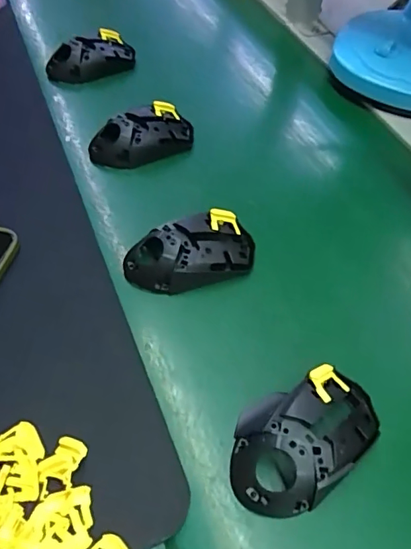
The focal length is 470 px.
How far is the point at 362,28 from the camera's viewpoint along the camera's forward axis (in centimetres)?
64.0

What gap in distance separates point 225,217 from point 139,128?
0.148 m

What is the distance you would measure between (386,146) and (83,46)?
396mm

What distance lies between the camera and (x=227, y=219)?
44.1cm

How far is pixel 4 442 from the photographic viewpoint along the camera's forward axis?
1.033ft

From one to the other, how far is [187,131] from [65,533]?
1.304 feet

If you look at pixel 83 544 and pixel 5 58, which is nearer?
pixel 83 544

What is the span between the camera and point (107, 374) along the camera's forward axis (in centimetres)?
37.4

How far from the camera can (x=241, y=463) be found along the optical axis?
325 millimetres

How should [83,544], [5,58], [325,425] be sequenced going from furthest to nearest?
[5,58] > [325,425] > [83,544]

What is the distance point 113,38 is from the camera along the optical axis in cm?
60.6

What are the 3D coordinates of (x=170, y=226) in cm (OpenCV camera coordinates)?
(-3.2, -4.4, 42.2)

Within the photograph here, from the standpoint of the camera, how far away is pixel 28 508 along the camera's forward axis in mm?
301

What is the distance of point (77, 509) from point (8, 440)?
0.067 meters

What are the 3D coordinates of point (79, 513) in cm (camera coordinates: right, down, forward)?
(-7.8, 14.6, 29.5)

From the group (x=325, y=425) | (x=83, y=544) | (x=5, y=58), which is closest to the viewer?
(x=83, y=544)

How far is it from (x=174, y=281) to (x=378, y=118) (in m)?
0.361

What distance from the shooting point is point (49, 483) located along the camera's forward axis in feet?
1.007

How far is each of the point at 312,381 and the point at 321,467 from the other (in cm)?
5.8

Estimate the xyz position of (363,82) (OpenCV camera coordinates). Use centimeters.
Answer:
(19.6, -24.2, 58.9)

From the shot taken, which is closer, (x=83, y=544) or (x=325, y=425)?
(x=83, y=544)

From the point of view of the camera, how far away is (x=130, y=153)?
1.613 ft
